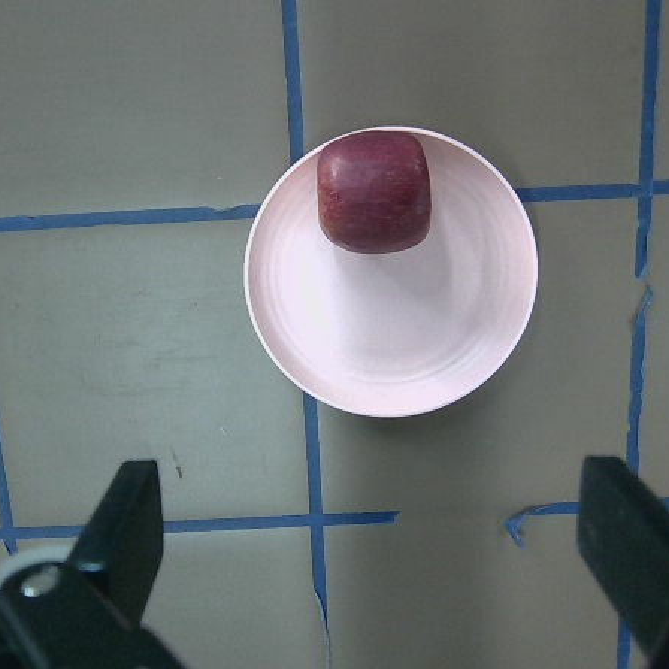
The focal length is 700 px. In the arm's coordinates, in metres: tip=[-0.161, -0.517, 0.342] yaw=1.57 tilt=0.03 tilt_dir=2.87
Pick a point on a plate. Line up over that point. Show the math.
Plate: pixel (384, 333)
Spot straight below the gripper: (341, 278)
Offset right in the picture: about 0.030 m
Offset up in the picture: about -0.041 m
Picture right, in the arm's axes = (cos(yaw), sin(yaw)) = (cos(1.57), sin(1.57)) = (0.001, 1.000)
Picture up, in the arm's axes = (-sin(yaw), cos(yaw)) = (-1.000, 0.001)
Move = offset right * picture right + offset up * picture up = 0.030 * (0.001, 1.000) + (-0.041) * (-1.000, 0.001) = (0.041, 0.030) m
New position = tip + move = (-0.161, -0.517) + (0.041, 0.030) = (-0.120, -0.487) m
Length of the move = sqrt(0.041^2 + 0.030^2) = 0.051 m
Lined up before the move (within 0.02 m)? 0.051 >= 0.02, so no
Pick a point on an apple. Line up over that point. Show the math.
Apple: pixel (374, 191)
Spot straight below the gripper: (341, 278)
Offset right in the picture: about 0.018 m
Offset up in the picture: about 0.060 m
Picture right, in the arm's axes = (cos(yaw), sin(yaw)) = (cos(1.57), sin(1.57)) = (0.001, 1.000)
Picture up, in the arm's axes = (-sin(yaw), cos(yaw)) = (-1.000, 0.001)
Move = offset right * picture right + offset up * picture up = 0.018 * (0.001, 1.000) + 0.060 * (-1.000, 0.001) = (-0.060, 0.018) m
New position = tip + move = (-0.161, -0.517) + (-0.060, 0.018) = (-0.221, -0.499) m
Length of the move = sqrt((-0.060)^2 + 0.018^2) = 0.063 m
Lined up before the move (within 0.02 m)? 0.063 >= 0.02, so no
